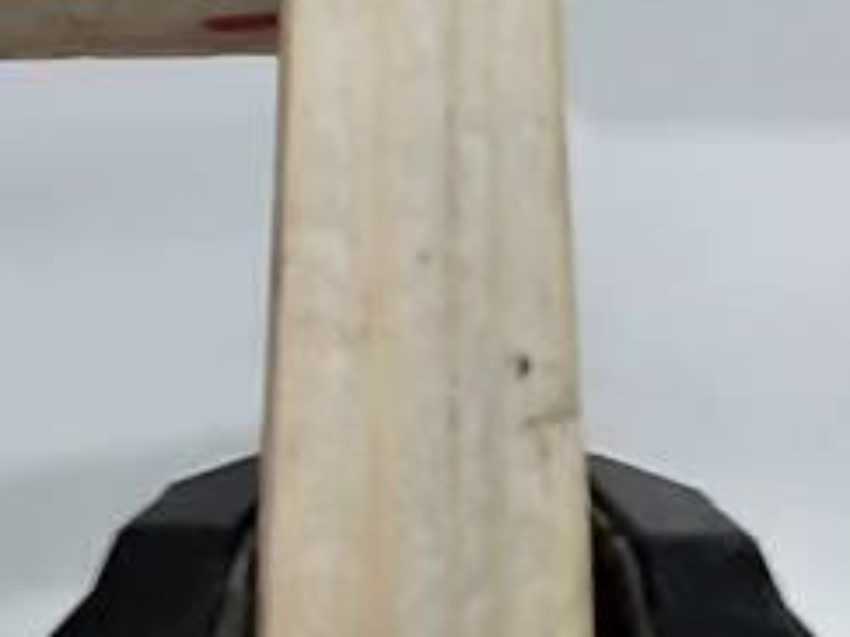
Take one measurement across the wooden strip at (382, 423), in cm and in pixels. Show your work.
True span ≈ 2.2 cm
Edge pixels: (267, 423), (578, 423)
Apparent span = 578 - 267 = 311 px
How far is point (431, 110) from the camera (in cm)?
8.4
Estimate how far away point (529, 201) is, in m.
0.081
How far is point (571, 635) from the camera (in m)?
0.069
